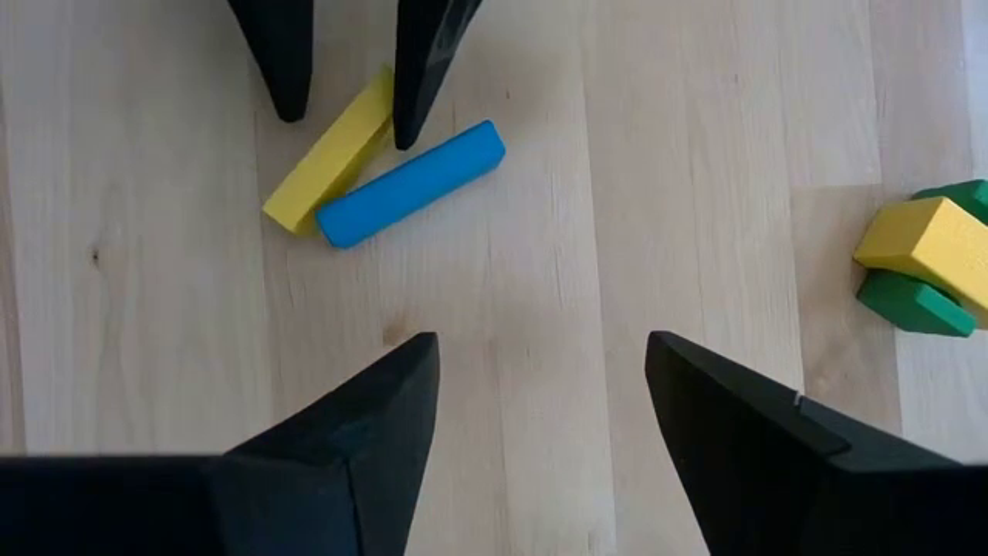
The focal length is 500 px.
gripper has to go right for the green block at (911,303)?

Yes

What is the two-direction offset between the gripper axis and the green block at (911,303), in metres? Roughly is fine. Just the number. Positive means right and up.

[0.17, -0.03]

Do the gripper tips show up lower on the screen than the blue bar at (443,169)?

Yes

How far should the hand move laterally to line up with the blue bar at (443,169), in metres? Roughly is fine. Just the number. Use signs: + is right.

-0.03

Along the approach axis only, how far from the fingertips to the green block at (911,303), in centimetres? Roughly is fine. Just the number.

9

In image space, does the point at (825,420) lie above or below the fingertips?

Below

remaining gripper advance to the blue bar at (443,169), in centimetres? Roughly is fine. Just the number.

10

